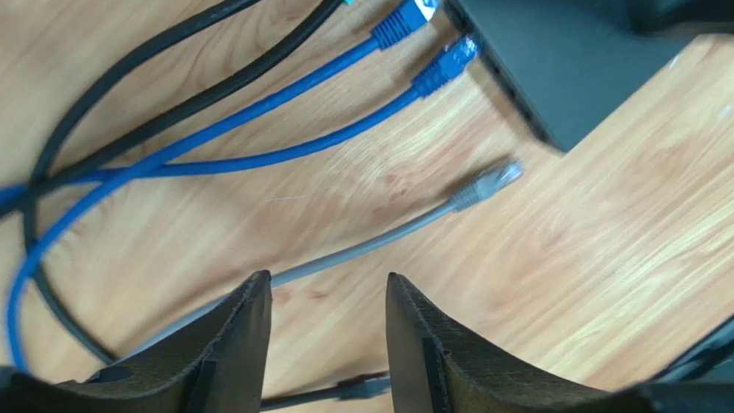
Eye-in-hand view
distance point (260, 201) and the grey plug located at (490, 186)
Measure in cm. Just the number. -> 12
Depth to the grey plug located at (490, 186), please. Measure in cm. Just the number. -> 26
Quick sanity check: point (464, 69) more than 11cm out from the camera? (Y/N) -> Y
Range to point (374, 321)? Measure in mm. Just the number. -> 291
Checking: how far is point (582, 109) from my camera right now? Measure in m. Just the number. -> 0.24
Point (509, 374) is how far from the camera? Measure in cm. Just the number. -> 8
